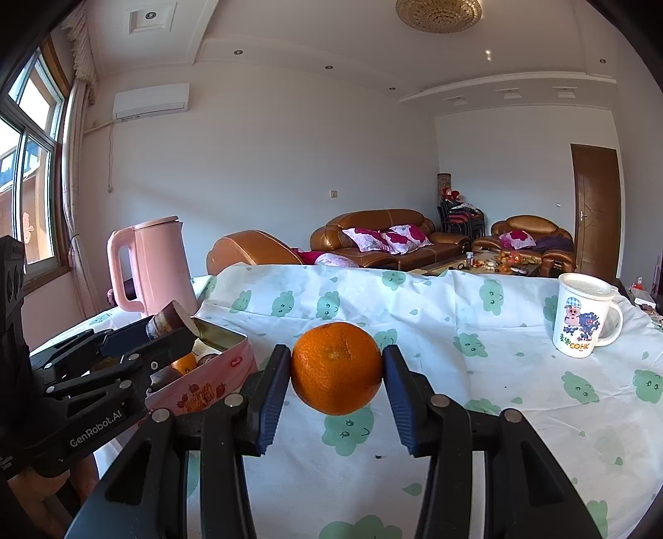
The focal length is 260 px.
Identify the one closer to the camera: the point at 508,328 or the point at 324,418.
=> point at 324,418
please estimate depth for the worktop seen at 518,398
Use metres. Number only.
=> 0.19
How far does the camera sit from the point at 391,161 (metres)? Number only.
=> 3.49
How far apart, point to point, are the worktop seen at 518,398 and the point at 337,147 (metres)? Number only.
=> 3.30
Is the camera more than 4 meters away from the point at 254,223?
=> no
